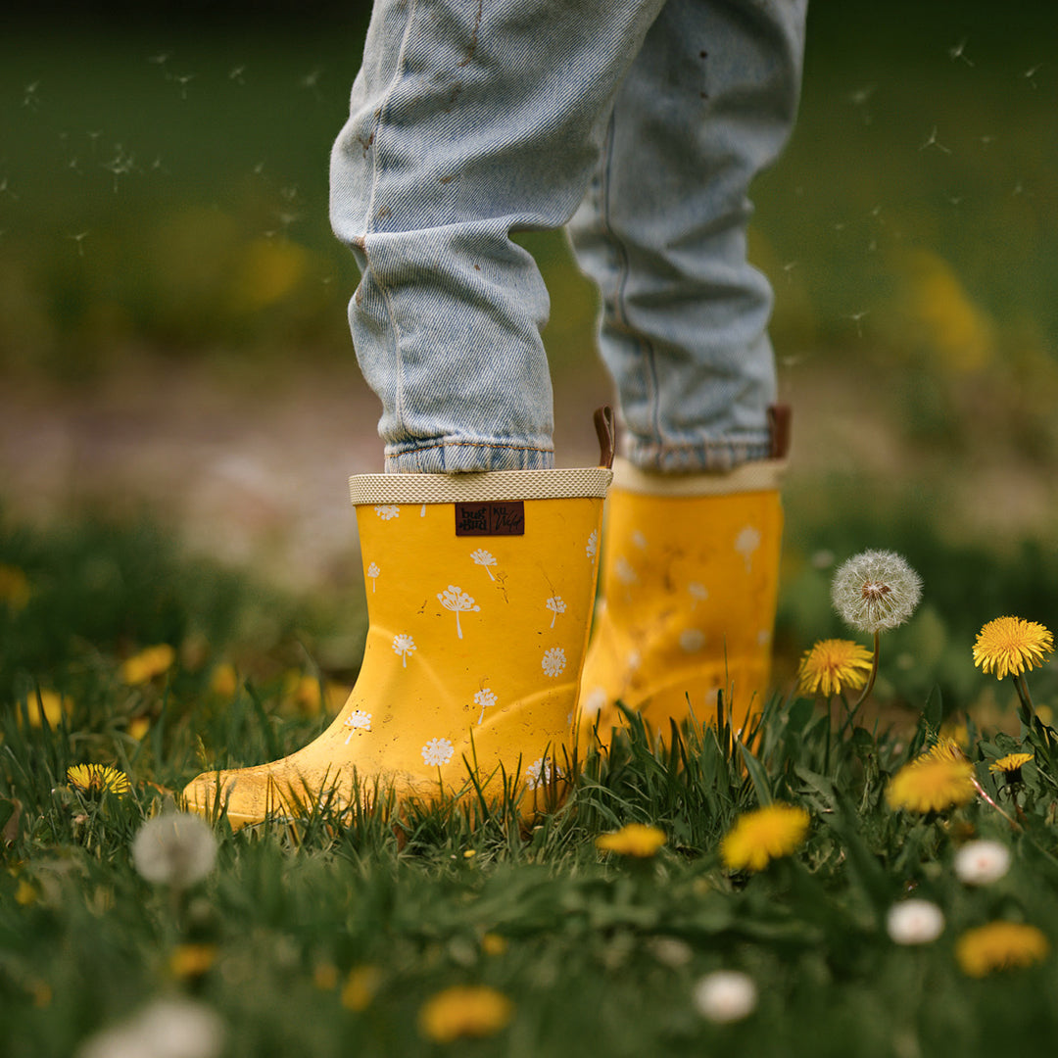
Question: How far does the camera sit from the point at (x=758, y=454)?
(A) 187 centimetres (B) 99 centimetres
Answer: (B)

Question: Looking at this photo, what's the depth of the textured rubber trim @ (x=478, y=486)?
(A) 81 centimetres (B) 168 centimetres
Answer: (A)

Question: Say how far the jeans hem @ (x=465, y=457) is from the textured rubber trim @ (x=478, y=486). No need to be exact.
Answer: 2 centimetres

